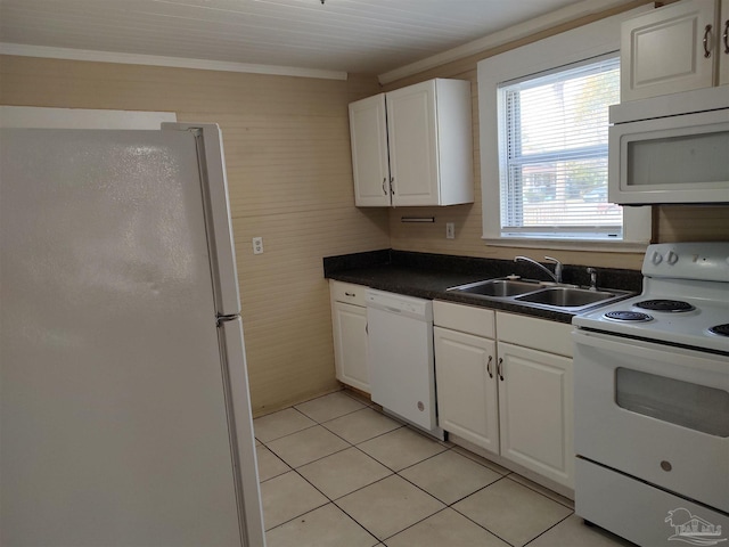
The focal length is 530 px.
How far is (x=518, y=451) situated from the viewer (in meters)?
2.58

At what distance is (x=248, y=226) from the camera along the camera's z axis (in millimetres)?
3498

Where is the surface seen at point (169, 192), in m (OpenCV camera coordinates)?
(-0.43, -0.18, 1.16)

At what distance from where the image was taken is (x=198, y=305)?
1.22 m

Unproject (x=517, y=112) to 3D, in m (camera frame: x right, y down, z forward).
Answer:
(0.90, -0.95, 3.11)

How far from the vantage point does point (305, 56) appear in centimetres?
328

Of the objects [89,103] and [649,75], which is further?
[89,103]

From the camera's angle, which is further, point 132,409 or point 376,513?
point 376,513

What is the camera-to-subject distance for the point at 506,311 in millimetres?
2520

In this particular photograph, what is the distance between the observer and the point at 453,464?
2.84m

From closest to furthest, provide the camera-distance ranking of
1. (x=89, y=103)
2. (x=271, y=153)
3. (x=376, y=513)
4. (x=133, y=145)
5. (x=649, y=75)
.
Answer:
1. (x=133, y=145)
2. (x=649, y=75)
3. (x=376, y=513)
4. (x=89, y=103)
5. (x=271, y=153)

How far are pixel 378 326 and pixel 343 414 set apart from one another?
0.71 meters

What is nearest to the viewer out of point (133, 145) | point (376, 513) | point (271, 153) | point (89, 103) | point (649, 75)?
point (133, 145)

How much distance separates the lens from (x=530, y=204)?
314 cm

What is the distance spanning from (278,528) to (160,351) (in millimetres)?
1572

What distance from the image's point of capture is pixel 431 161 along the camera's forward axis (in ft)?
10.7

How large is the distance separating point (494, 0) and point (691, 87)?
1000mm

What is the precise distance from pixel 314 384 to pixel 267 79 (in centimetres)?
217

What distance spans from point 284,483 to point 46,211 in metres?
2.15

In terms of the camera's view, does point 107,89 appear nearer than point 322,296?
Yes

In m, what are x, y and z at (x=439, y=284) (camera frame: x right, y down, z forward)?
(0.44, 0.06, 3.10)

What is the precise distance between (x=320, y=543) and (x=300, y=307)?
5.86 ft

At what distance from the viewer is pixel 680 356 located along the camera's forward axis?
178cm
